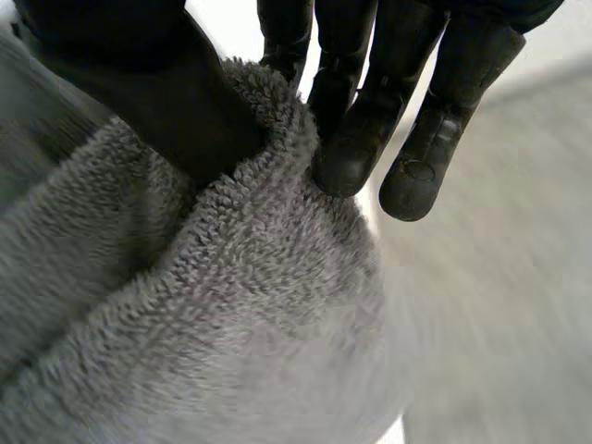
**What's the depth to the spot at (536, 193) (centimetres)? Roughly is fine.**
64 centimetres

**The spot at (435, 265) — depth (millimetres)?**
671 millimetres

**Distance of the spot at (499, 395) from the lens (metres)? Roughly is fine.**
0.54 metres

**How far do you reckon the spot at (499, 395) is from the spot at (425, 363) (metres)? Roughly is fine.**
0.11 metres

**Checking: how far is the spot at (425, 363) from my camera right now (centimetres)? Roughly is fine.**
61 centimetres

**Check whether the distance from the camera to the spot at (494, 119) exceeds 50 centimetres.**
Yes

